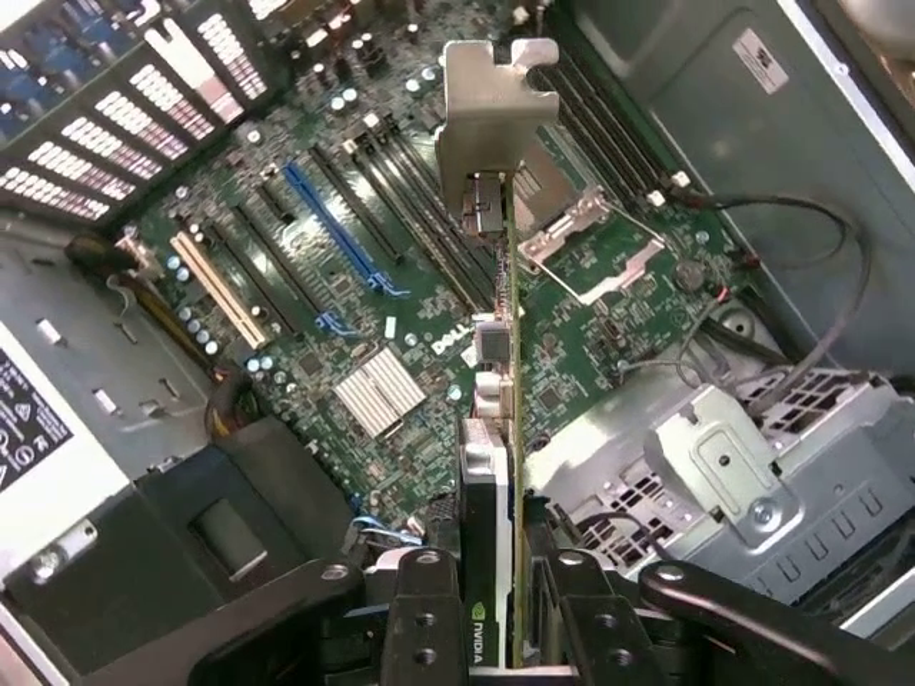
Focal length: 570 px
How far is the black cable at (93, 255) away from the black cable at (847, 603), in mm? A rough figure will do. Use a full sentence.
The straight-line distance between the black cable at (93, 255) and the black cable at (847, 603) is 410mm.

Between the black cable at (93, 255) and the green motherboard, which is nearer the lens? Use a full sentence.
Comparing how far the green motherboard and the black cable at (93, 255) are from the camera, the nearer is the black cable.

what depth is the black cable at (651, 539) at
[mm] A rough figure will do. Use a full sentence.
The z-distance from the camera to the black cable at (651, 539) is 299mm.

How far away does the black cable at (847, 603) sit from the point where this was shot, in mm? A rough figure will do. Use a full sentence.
In this image, the depth of the black cable at (847, 603) is roughly 256mm.

